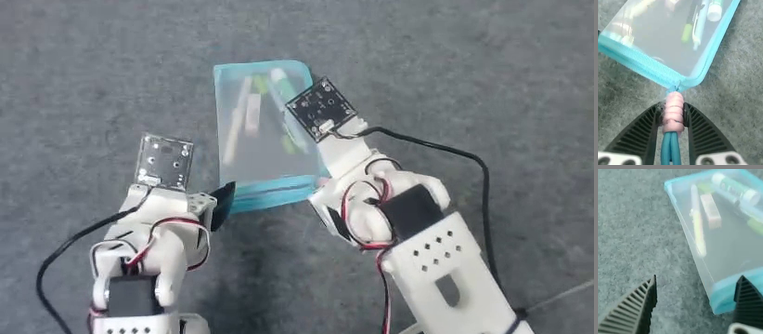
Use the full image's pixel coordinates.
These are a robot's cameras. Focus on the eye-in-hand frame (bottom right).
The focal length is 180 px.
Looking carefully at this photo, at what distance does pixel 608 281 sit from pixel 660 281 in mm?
67

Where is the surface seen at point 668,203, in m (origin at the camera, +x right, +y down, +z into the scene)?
(-0.017, -0.070, 0.259)

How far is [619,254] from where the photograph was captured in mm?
236

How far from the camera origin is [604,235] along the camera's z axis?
0.251 m

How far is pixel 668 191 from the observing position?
0.269 meters

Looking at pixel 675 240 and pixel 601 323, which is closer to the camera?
pixel 601 323

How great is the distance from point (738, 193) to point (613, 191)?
0.631ft

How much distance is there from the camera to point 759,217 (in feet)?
0.725

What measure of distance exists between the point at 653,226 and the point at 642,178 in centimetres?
9.9

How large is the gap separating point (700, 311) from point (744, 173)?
0.204 metres

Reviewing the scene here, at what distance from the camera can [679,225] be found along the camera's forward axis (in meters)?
0.240

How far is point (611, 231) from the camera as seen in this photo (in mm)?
253

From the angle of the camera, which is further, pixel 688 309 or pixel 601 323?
pixel 688 309

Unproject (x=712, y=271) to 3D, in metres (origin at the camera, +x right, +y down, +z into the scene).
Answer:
(0.036, 0.023, 0.199)

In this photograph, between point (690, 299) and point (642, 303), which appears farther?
point (690, 299)

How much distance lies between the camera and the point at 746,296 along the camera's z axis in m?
0.104

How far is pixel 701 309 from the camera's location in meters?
0.194
